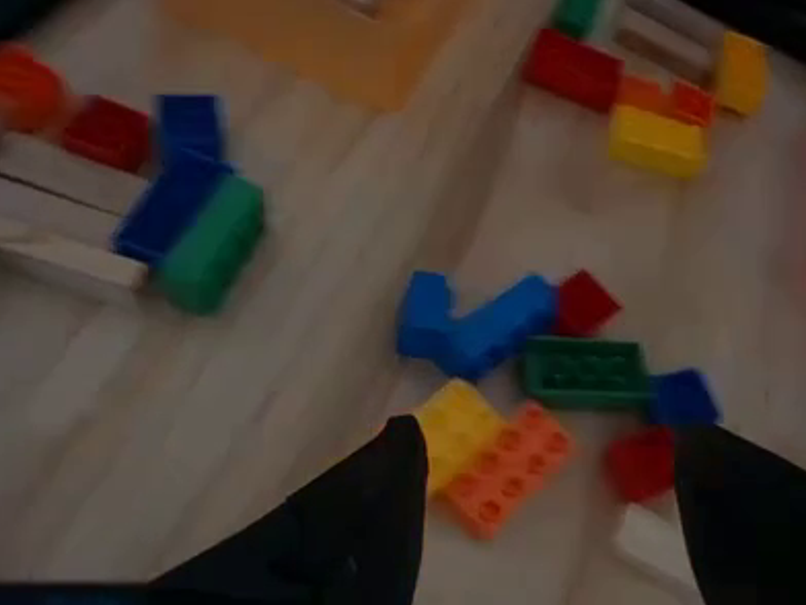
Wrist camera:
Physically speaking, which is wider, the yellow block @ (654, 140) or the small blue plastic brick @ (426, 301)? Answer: The yellow block.
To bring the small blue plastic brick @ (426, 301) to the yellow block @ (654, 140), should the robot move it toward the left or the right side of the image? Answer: Right.
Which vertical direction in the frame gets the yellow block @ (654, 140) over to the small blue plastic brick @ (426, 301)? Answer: Down.
